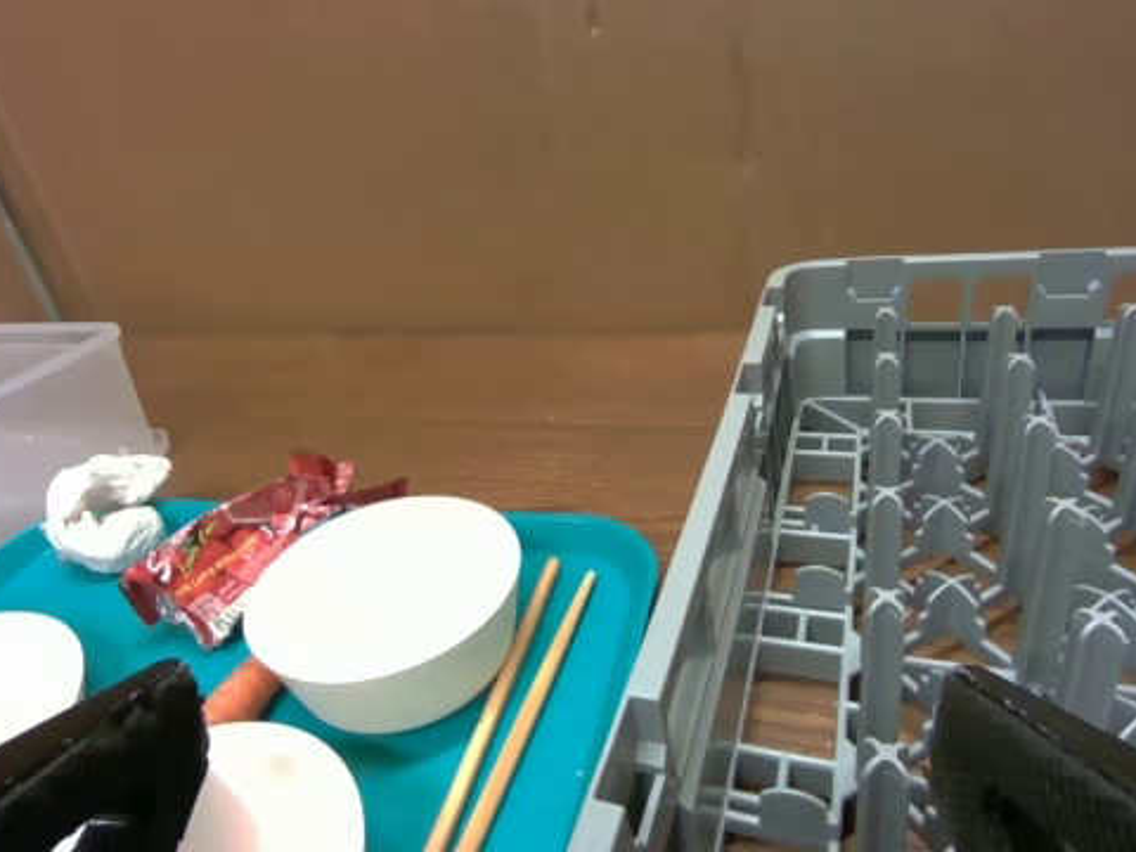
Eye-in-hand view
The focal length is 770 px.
**Question:** Which way should the carrot @ (244, 694) slide to reach the farther side edge of the photo, left or right?
**Answer:** Right

**Question:** Bucketing x into two bins where bin 0 is the right half, which does the bowl @ (379, 611) fall in, column 1 or column 0?
**Answer:** Column 1

